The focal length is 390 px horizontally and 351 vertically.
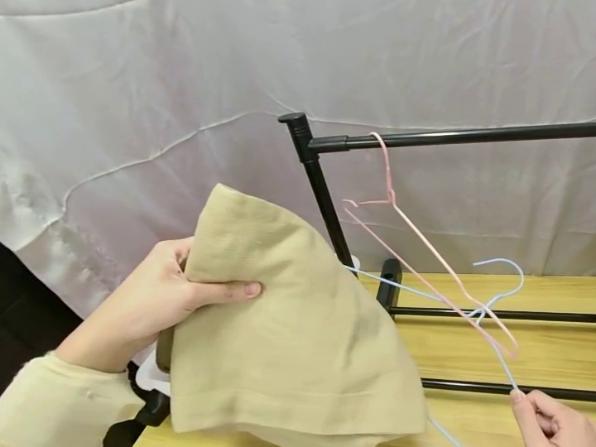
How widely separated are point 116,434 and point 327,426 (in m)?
0.434

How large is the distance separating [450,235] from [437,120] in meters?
0.272

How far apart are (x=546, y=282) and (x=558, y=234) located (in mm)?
120

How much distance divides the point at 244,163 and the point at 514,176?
0.484 meters

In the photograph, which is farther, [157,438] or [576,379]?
[157,438]

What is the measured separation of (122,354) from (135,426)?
401 mm

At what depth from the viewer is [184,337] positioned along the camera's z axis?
374 millimetres

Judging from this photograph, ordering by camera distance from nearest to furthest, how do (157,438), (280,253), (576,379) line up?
(280,253) → (576,379) → (157,438)

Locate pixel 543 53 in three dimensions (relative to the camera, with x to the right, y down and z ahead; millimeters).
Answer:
(322, -250, 475)

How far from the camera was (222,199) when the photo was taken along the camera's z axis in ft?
1.142

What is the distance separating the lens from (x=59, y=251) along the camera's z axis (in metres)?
0.541

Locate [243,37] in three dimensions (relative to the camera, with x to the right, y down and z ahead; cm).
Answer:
(-7.7, -29.9, 60.8)

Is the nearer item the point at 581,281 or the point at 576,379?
the point at 576,379

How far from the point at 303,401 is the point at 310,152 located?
28.9cm

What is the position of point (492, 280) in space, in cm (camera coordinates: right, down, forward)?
(39.4, 13.0, 74.9)

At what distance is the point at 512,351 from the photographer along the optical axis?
347mm

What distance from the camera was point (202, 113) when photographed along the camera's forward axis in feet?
2.369

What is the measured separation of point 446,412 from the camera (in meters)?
0.550

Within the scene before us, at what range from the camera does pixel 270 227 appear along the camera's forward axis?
0.367 m

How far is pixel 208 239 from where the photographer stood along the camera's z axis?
0.350 meters

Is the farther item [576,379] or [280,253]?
[576,379]

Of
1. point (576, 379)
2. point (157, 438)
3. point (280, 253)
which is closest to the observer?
point (280, 253)

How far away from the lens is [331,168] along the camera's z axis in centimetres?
70.8
